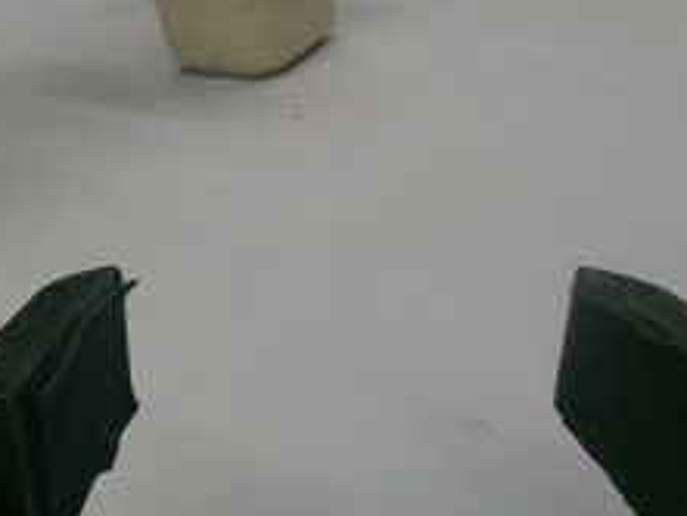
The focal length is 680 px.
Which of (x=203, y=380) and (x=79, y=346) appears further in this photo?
(x=203, y=380)

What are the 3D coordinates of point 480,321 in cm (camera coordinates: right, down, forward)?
(4.0, 1.9, 20.1)

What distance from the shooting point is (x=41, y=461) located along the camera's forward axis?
69mm

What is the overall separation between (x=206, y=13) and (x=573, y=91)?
0.603ft

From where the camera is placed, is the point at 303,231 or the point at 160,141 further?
the point at 160,141

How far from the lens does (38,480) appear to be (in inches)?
2.73

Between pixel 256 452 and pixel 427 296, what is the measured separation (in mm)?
74

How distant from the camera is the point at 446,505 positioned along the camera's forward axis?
154 millimetres

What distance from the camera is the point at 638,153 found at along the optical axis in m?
0.26

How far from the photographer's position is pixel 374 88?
343mm

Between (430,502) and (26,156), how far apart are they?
10.69 inches

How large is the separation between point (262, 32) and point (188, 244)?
150 millimetres

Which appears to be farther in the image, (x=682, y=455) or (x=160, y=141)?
(x=160, y=141)

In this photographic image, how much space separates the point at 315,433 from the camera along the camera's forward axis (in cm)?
17.4

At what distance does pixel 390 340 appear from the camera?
0.651ft

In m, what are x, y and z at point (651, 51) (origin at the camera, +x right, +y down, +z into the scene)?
(0.145, -0.097, 0.338)

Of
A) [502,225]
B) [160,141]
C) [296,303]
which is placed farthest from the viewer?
[160,141]

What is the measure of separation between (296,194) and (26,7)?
420 mm

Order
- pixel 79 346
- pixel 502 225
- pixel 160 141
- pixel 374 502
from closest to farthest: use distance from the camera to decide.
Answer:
pixel 79 346 < pixel 374 502 < pixel 502 225 < pixel 160 141

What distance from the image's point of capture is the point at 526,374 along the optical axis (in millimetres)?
183

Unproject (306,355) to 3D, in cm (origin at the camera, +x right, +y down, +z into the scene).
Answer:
(-1.1, 2.9, 19.7)

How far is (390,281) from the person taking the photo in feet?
0.72

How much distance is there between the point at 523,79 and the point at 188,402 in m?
0.23
